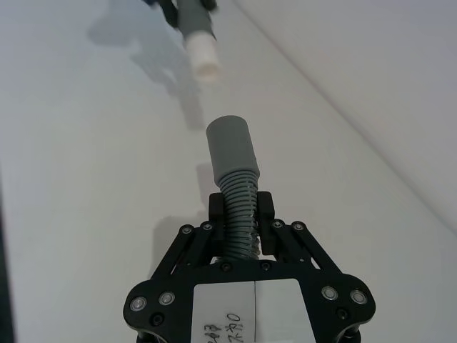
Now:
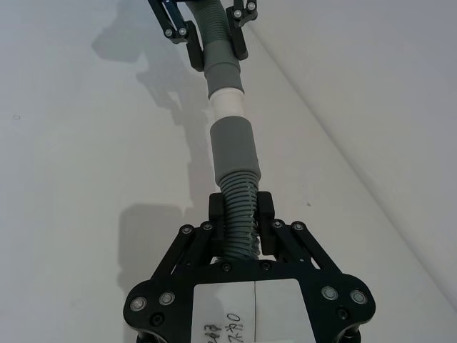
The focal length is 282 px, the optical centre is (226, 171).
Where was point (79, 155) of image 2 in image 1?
[39, 106]
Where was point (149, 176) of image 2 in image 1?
[113, 119]
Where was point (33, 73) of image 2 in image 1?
out of view
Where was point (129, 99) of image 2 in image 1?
[84, 51]
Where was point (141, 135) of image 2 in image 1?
[100, 83]
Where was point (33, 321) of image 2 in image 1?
[13, 250]
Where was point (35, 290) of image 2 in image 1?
[11, 225]
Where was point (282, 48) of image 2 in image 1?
out of view
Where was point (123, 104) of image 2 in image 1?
[79, 56]
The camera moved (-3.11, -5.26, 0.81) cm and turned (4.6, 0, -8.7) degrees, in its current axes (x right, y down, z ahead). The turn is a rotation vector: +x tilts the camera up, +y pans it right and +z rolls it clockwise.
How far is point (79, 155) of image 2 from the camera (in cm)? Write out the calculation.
Same point in image 1: (39, 106)
Lens distortion: small
Without the rotation = (39, 106) rotated by (-4.6, 0, 8.7) degrees = (53, 103)
Disparity in y = 103 - 155 = -52 px
Pixels from centre = 103 - 171 = -68 px
Depth = (focal length · move down - pixels from centre · move ahead) / disparity = (282 · (-5.26) - (-68) · 0.81) / (-52) = (-1483.32 - (-55.08)) / (-52) = -1428.24 / (-52) = 27.5 cm
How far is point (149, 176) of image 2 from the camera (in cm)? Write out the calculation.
Same point in image 1: (113, 119)
Lens distortion: small
Without the rotation = (113, 119) rotated by (-4.6, 0, 8.7) degrees = (122, 126)
Disparity in y = 126 - 176 = -50 px
Pixels from centre = 126 - 171 = -45 px
Depth = (focal length · move down - pixels from centre · move ahead) / disparity = (282 · (-5.26) - (-45) · 0.81) / (-50) = (-1483.32 - (-36.45)) / (-50) = -1446.87 / (-50) = 28.9 cm
